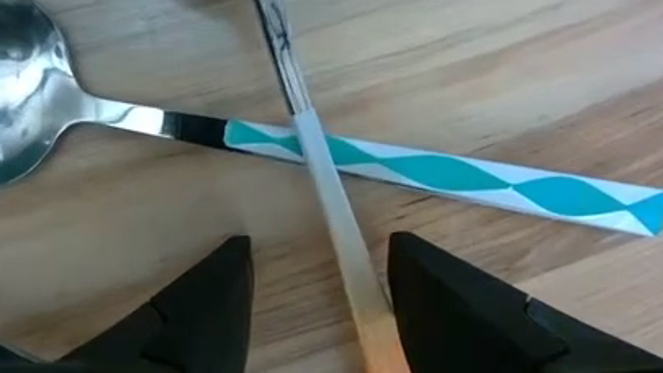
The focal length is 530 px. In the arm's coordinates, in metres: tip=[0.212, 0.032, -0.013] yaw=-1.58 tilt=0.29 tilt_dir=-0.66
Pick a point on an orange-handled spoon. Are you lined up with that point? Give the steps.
Orange-handled spoon: pixel (349, 259)
Spot straight below the gripper: (317, 258)
Error right in the image ≈ 0.005 m
Error up in the image ≈ 0.001 m
Image right, in the arm's axes = (cos(yaw), sin(yaw)) = (cos(-1.58), sin(-1.58)) = (-0.009, -1.000)
Image up, in the arm's axes = (-sin(yaw), cos(yaw)) = (1.000, -0.009)
Move = error right * image right + error up * image up = 0.005 * (-0.009, -1.000) + 0.001 * (1.000, -0.009) = (0.001, -0.005) m
Target = tip + move = (0.212, 0.032) + (0.001, -0.005) = (0.213, 0.027) m
Length of the move = sqrt(0.001^2 + (-0.005)^2) = 0.005 m
Lined up (within 0.02 m)? 0.005 < 0.02, so yes
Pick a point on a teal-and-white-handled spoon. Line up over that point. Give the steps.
Teal-and-white-handled spoon: pixel (444, 177)
Spot straight below the gripper: (317, 258)
Error right in the image ≈ 0.025 m
Error up in the image ≈ 0.017 m
Image right, in the arm's axes = (cos(yaw), sin(yaw)) = (cos(-1.58), sin(-1.58)) = (-0.009, -1.000)
Image up, in the arm's axes = (-sin(yaw), cos(yaw)) = (1.000, -0.009)
Move = error right * image right + error up * image up = 0.025 * (-0.009, -1.000) + 0.017 * (1.000, -0.009) = (0.017, -0.025) m
Target = tip + move = (0.212, 0.032) + (0.017, -0.025) = (0.229, 0.007) m
Length of the move = sqrt(0.017^2 + (-0.025)^2) = 0.030 m
Lined up before the move (within 0.02 m)? 0.030 >= 0.02, so no
